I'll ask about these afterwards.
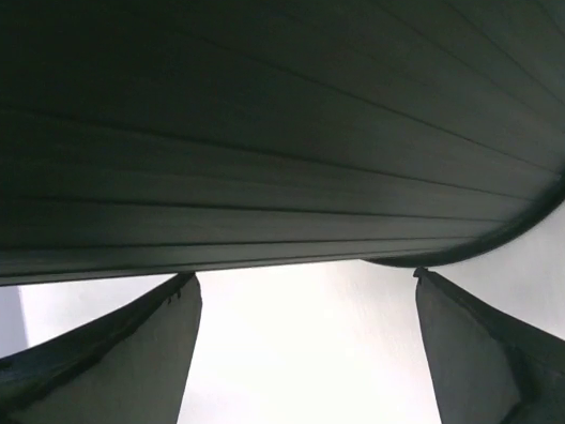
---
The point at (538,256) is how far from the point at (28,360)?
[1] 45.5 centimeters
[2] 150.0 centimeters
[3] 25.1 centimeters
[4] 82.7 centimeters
3

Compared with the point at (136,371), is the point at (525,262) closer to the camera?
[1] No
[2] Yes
1

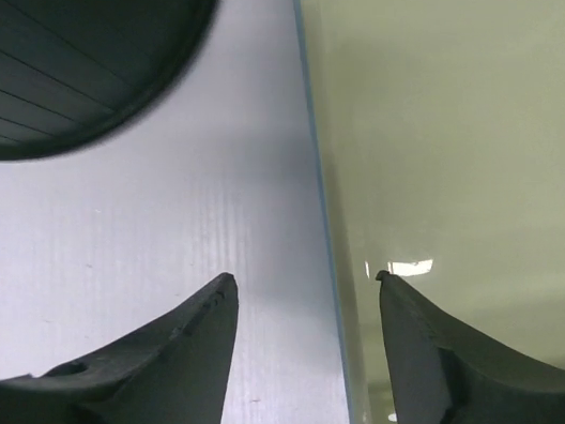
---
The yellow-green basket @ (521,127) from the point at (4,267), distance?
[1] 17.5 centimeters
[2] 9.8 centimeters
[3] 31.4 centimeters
3

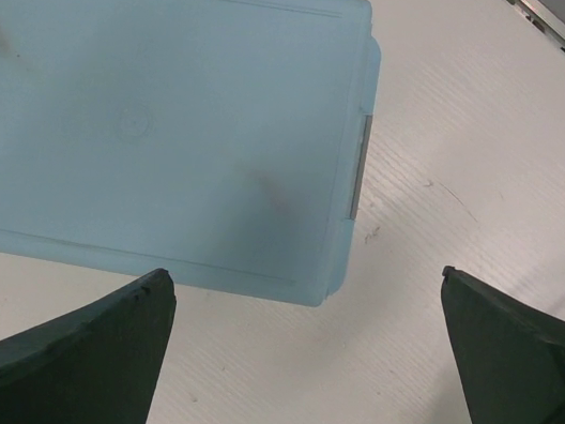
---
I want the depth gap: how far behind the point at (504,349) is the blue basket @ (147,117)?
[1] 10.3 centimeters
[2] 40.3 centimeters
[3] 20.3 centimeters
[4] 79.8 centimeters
3

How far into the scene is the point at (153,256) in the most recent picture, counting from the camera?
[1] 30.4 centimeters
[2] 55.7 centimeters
1

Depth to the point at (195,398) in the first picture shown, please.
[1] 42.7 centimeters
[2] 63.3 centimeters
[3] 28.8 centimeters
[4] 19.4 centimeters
1

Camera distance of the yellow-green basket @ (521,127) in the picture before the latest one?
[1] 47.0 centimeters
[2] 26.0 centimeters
2

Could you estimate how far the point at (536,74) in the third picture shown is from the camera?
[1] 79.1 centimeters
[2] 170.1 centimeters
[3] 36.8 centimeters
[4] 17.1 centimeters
3

